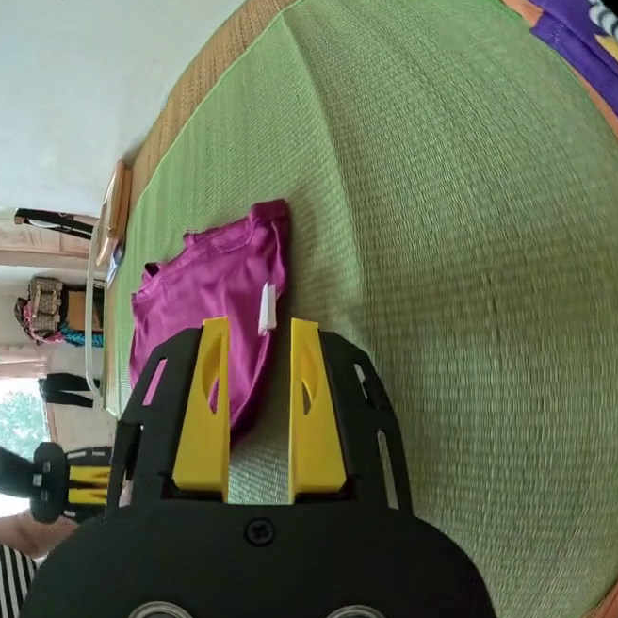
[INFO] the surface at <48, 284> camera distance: 167.3 cm.
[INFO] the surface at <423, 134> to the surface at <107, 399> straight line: 133.1 cm.
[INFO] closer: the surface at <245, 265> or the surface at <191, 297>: The surface at <245, 265>.
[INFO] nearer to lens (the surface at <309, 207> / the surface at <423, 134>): The surface at <423, 134>.
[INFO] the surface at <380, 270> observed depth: 18.4 cm.
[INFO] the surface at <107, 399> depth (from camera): 89.7 cm.
